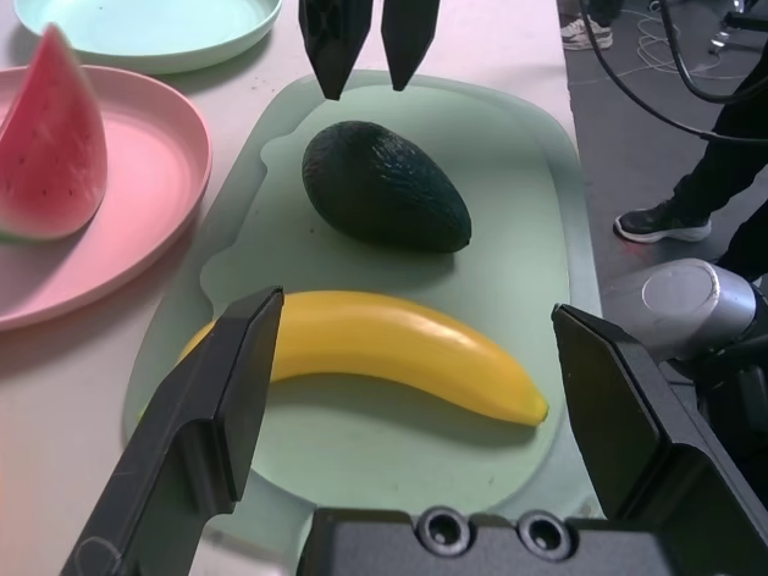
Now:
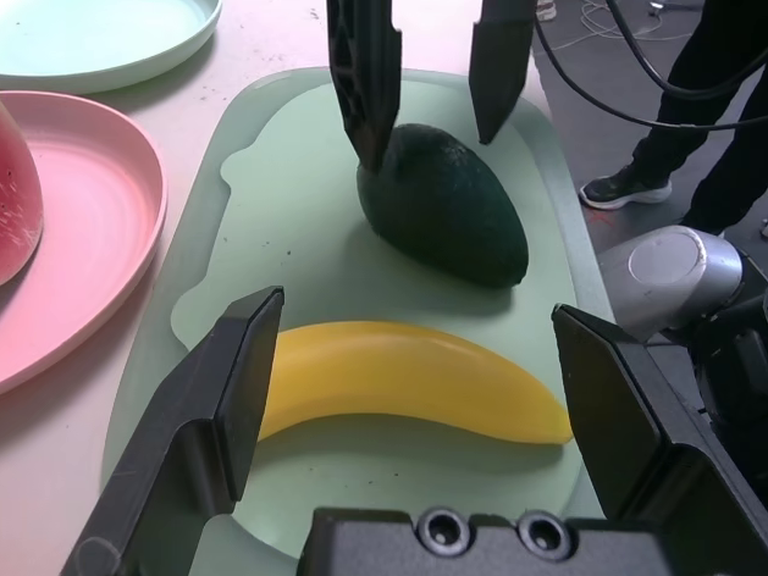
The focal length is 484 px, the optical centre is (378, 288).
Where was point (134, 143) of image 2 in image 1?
[188, 120]
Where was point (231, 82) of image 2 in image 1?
[281, 76]
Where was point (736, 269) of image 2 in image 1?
[750, 307]
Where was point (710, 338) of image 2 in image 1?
[714, 372]
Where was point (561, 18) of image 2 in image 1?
[616, 48]
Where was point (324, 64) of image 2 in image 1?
[368, 67]
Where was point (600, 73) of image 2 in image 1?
[650, 107]
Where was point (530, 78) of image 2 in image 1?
[560, 99]
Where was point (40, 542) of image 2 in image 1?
[68, 446]
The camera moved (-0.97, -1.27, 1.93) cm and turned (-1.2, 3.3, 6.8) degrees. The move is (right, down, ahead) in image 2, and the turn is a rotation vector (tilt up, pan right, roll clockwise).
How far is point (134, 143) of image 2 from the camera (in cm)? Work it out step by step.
Match in image 1: (188, 120)
Lens distortion: small
With the camera's turn undone = (188, 120) rotated by (1.2, -3.3, -6.8) degrees = (134, 130)
Parallax in y = 130 - 143 = -13 px
Pixels from centre = 130 - 288 = -158 px
Depth = (focal length × move down - pixels from centre × move ahead) / parallax = (484 × (-1.27) - (-158) × 1.93) / (-13) = (-614.68 - (-304.94)) / (-13) = -309.74 / (-13) = 23.8 cm
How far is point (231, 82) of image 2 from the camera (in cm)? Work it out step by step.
Match in image 1: (281, 76)
Lens distortion: small
With the camera's turn undone = (281, 76) rotated by (1.2, -3.3, -6.8) degrees = (225, 76)
Parallax in x = 225 - 231 = -6 px, too small to triangulate
Depth by eye ≈ 30.2 cm
